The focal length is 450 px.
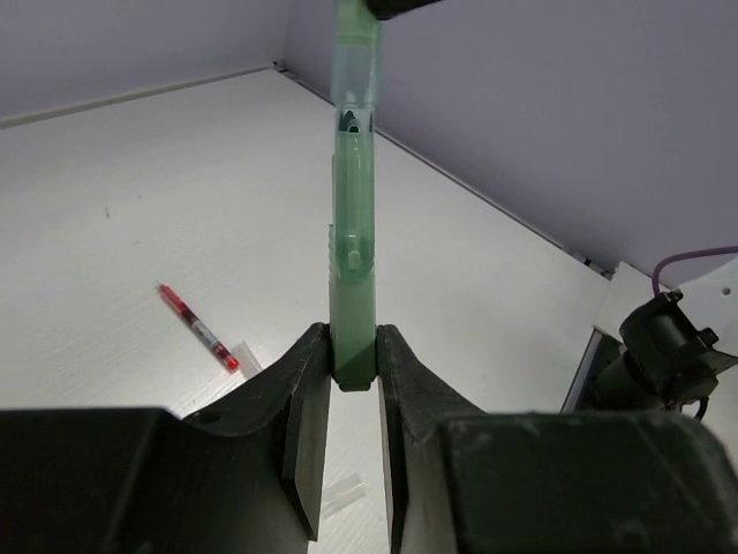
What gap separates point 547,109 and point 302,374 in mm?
685

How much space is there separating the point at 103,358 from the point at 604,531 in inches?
16.56

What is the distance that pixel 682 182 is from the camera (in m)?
0.612

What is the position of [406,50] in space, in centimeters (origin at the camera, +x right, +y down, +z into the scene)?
(5.6, -38.2, 73.6)

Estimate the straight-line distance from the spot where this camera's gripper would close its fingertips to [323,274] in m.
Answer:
0.366

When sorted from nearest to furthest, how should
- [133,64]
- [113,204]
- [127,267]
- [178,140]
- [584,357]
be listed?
[127,267] < [113,204] < [584,357] < [178,140] < [133,64]

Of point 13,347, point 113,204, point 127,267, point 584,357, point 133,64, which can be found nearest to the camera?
point 13,347

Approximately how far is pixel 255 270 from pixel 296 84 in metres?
0.477

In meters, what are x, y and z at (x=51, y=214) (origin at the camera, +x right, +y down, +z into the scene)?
(-0.330, -0.071, 0.458)

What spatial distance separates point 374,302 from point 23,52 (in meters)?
0.645

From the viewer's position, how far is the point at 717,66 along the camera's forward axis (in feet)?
1.761

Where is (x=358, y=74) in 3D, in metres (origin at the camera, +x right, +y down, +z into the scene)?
(-0.004, -0.056, 0.120)

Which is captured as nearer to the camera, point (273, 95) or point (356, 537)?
point (356, 537)

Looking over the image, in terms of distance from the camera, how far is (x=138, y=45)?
25.04 inches

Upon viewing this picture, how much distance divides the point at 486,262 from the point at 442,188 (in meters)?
0.163

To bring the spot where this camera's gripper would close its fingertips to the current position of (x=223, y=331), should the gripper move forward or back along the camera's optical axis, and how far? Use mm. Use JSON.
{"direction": "forward", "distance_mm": 274}

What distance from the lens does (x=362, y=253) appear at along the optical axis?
0.125m

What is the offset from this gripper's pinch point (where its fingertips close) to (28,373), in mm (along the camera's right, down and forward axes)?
(-262, 54, 197)

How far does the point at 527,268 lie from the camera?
2.075 ft

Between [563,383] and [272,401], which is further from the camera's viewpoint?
[563,383]

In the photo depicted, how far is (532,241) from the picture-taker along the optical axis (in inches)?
26.94

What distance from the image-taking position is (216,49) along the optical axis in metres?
0.741

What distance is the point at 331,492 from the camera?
0.096 meters

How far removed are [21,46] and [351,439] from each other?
702 mm

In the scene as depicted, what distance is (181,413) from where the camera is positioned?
1.182 ft

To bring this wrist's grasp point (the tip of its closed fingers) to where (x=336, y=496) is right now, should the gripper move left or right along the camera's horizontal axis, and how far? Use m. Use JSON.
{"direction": "left", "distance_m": 0.022}

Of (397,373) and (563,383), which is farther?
(563,383)
